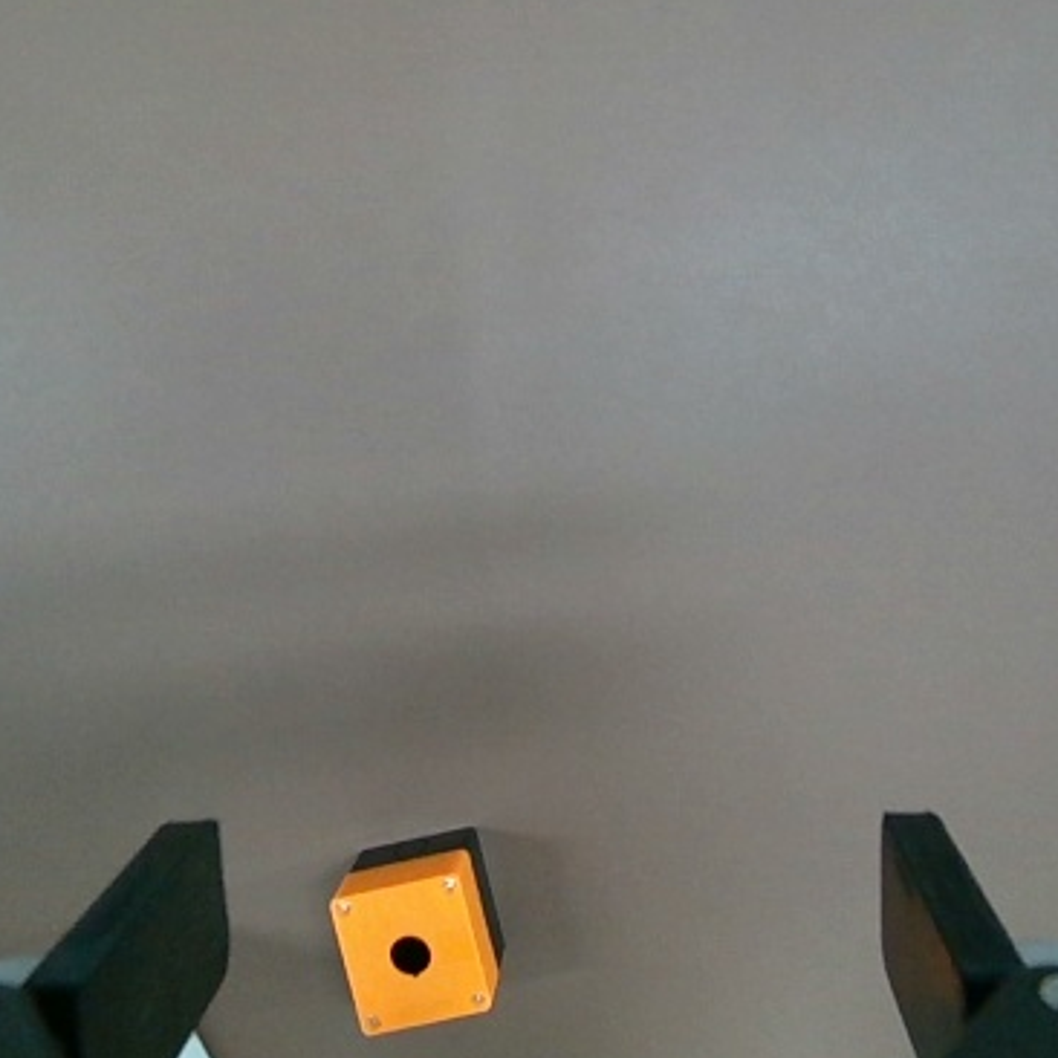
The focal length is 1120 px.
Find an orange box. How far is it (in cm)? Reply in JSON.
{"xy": [411, 909], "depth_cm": 59.2}
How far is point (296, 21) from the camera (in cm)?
62.7
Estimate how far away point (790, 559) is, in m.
0.64
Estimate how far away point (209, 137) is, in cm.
63.2
